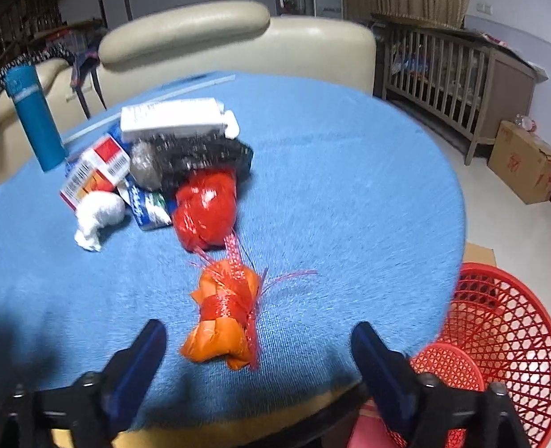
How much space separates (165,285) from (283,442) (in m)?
0.138

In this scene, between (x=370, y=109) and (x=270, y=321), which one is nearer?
(x=270, y=321)

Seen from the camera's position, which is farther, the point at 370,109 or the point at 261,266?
the point at 370,109

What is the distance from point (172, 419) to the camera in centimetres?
12.0

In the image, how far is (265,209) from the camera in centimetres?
25.1

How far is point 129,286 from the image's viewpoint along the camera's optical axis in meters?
0.191

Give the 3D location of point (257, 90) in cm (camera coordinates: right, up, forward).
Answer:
(-3.5, 30.2, 56.7)

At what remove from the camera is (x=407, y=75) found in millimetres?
1913

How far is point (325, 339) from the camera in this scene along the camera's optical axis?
15.8 cm

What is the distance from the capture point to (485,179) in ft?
4.565

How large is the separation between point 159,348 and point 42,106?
0.520m

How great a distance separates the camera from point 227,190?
0.205 meters

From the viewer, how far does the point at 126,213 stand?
26.1 centimetres

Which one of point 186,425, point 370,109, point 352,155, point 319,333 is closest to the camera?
point 186,425

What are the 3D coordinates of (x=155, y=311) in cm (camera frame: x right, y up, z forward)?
(-8.5, -6.2, 17.4)

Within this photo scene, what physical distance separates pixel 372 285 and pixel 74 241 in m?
0.288

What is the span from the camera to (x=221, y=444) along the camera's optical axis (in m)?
0.111

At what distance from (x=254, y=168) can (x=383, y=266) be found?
179 millimetres

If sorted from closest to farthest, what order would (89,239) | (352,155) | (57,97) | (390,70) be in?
(89,239) → (352,155) → (57,97) → (390,70)

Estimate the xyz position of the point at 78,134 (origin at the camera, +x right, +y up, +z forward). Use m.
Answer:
(-0.474, 0.233, 0.516)

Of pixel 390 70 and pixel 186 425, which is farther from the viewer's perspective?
pixel 390 70

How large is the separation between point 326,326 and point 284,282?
0.045m

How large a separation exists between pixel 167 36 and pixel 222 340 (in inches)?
31.40
